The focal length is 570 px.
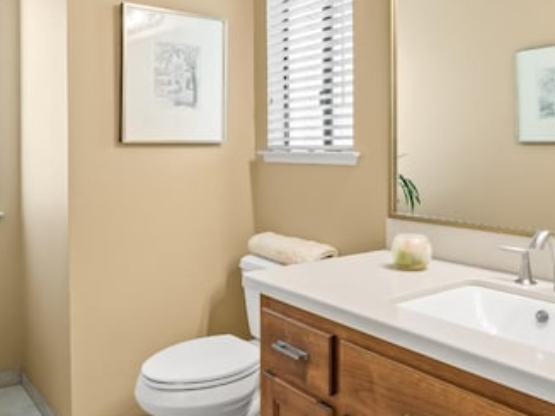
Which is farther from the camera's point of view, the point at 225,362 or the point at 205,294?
the point at 205,294

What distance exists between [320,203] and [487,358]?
1422mm

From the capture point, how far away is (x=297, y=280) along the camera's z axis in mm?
1660

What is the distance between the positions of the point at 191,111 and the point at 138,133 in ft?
0.91

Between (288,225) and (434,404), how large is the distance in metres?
1.50

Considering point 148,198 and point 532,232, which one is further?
point 148,198

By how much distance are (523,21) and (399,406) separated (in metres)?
1.13

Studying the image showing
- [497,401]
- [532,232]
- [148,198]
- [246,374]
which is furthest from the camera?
[148,198]

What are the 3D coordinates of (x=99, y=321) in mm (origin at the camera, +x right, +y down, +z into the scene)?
(-756, 470, 2488)

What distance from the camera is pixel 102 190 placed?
243 centimetres

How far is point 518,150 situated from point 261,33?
4.86 feet

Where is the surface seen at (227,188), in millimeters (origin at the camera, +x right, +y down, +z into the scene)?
(-247, -103, 2797)

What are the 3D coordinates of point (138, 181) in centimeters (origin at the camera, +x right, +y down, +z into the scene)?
(-62, -12, 253)

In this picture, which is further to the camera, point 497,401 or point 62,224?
point 62,224

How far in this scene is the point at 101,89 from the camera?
2.38m

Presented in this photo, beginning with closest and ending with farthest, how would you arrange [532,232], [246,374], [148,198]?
[532,232]
[246,374]
[148,198]

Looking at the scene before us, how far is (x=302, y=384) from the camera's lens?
157 cm

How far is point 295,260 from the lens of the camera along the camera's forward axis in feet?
7.71

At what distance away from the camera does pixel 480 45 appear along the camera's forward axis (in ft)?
5.74

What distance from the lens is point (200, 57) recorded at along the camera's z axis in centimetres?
261

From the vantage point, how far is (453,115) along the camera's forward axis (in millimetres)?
1864

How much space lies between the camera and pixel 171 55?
8.27ft

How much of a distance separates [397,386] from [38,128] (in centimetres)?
211
